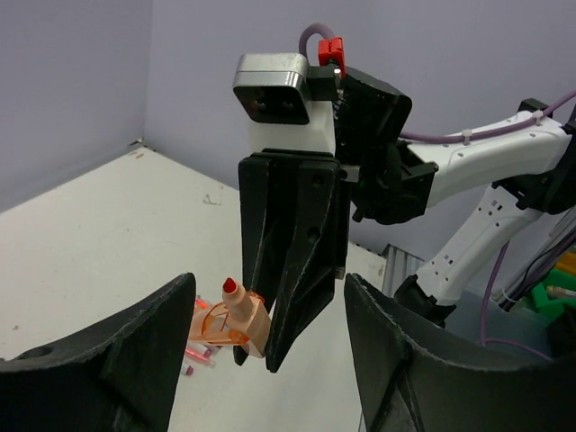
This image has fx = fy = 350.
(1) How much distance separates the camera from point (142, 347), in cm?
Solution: 9.2 cm.
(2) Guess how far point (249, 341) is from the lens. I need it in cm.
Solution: 18.2 cm.
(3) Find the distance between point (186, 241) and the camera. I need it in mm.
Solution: 705 mm.
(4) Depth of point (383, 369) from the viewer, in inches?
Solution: 3.5 in.
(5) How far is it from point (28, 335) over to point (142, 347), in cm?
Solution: 51.3 cm.
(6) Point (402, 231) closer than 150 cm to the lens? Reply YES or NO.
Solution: YES.
